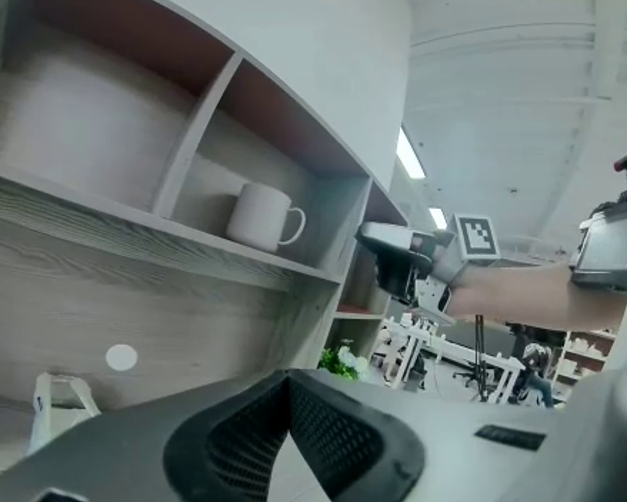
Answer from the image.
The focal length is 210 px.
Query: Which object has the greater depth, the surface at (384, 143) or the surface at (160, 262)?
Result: surface at (384, 143)
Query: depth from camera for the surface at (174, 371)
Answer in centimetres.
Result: 31.5
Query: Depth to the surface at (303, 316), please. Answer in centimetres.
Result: 43.6
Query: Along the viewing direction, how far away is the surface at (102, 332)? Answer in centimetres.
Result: 22.4
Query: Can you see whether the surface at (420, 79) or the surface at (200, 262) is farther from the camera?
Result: surface at (420, 79)
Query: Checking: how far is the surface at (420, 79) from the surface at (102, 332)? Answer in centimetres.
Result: 251.4
